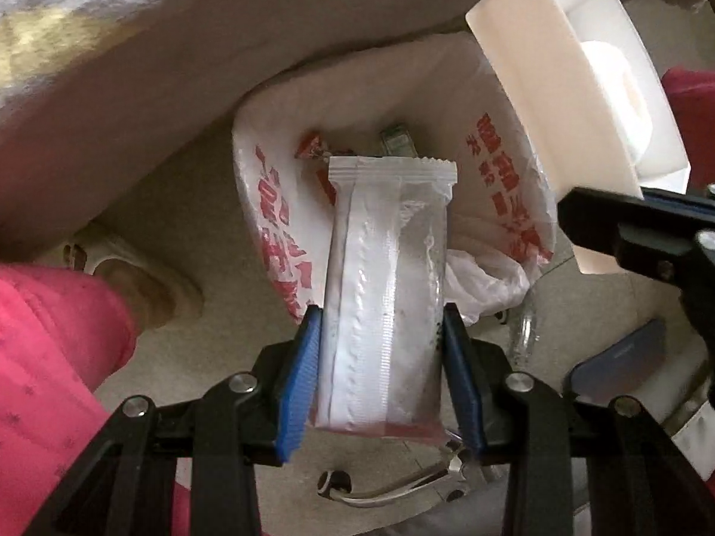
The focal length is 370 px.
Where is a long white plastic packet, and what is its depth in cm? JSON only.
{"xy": [380, 360], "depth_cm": 10.6}
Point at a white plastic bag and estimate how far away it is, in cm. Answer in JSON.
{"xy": [436, 85], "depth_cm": 33.1}
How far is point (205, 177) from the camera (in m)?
0.458
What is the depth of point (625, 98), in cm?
10.6
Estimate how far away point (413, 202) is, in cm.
12.6
